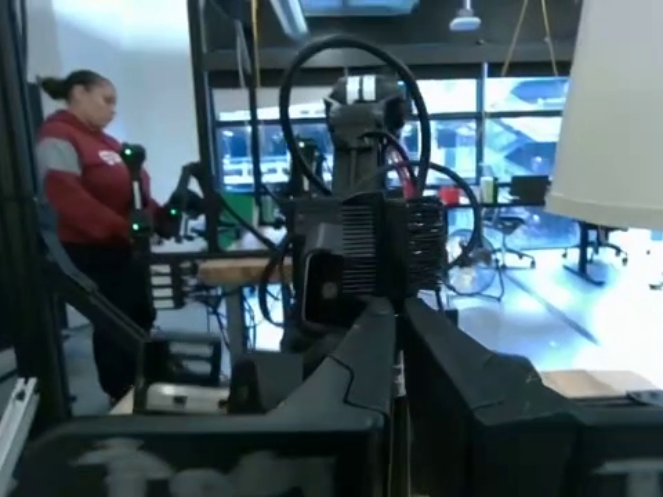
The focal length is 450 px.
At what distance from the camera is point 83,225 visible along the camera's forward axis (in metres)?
1.62

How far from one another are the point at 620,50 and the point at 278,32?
3964 mm

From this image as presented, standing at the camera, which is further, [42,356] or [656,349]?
[656,349]

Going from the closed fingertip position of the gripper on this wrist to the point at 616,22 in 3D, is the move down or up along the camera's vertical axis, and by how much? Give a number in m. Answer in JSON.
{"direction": "up", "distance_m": 0.176}

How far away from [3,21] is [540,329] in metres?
3.16

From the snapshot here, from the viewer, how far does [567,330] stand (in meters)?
2.90

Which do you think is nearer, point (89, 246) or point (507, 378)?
point (507, 378)

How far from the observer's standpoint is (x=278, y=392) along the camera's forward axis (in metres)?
0.19

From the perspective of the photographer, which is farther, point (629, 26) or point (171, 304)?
point (171, 304)

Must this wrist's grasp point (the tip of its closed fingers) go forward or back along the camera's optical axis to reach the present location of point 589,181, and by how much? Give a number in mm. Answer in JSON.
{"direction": "forward", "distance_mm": 211}

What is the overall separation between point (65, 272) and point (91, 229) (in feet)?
4.17

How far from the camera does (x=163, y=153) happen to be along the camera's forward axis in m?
3.38

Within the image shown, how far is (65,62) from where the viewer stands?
3.17 metres

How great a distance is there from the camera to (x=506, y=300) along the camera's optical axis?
3.61 metres

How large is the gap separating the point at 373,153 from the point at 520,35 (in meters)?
4.06

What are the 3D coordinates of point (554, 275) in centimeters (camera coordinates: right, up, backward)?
(218.2, -26.2, -424.4)

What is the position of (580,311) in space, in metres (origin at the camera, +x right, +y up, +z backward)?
(1.864, -0.469, -3.228)

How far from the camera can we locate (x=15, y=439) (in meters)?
0.47

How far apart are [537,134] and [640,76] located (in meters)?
3.97

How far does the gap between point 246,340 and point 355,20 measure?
3252 millimetres

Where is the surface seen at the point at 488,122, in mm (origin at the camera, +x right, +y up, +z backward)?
(1372, 1105, -3824)

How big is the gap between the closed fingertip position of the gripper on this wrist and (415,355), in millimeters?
20

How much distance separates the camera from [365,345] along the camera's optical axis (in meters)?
0.08

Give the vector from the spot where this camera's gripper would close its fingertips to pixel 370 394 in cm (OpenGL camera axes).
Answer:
(-1.3, -0.3, 4.5)

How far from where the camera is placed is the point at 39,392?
19.64 inches

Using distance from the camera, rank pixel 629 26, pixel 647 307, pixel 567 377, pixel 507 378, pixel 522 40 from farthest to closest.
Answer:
pixel 522 40 > pixel 647 307 > pixel 567 377 > pixel 629 26 > pixel 507 378

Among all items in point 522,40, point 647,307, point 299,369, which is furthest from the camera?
point 522,40
